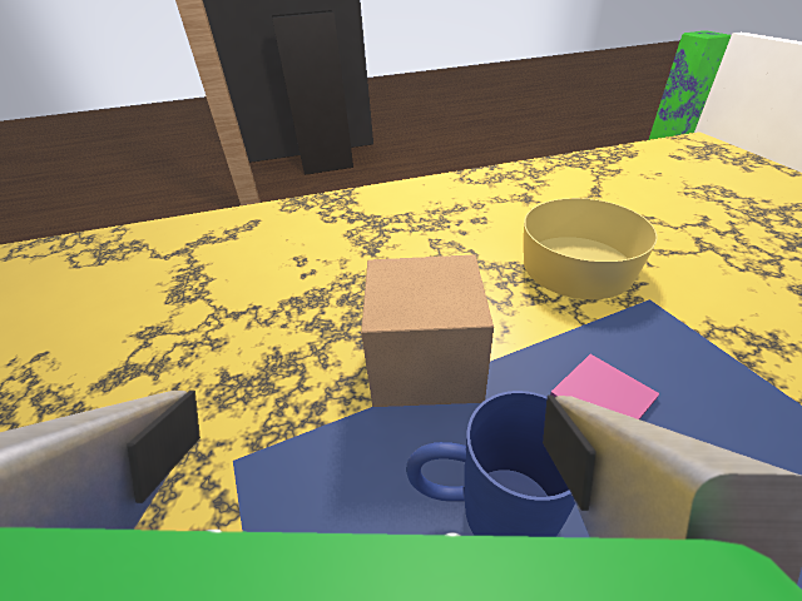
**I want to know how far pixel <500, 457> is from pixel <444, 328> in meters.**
0.108

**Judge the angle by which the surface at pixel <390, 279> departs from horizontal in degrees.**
0

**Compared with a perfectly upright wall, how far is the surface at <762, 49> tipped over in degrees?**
0

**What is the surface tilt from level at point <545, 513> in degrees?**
90

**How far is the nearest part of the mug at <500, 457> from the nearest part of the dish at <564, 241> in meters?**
0.226

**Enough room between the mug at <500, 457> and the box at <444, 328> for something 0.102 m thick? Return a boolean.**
False

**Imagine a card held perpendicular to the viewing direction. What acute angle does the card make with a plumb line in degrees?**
40

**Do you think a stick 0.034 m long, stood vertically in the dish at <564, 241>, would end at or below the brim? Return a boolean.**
True

